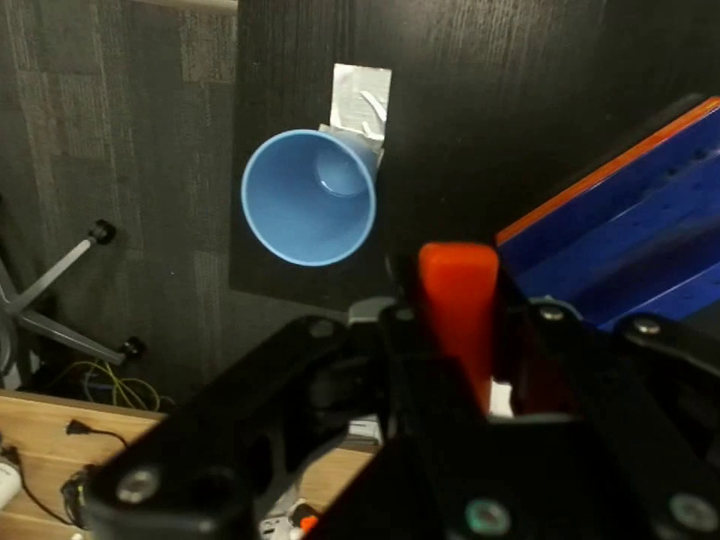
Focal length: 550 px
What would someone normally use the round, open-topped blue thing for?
It's a cup, normally used for holding drinks.
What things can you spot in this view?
I can see a blue cup, silvery tape, a blue and orange object, a black gripper holding something orange-red, wheeled chair legs, cables and a wooden surface.
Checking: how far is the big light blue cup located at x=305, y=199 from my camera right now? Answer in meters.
0.48 meters
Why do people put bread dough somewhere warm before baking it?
Warmth helps the yeast make gas, so the dough rises.
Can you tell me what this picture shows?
A black robotic gripper holding something orange-red is seen from above, over a dark tabletop with a cup and a blue and orange object, with the floor visible to the left.
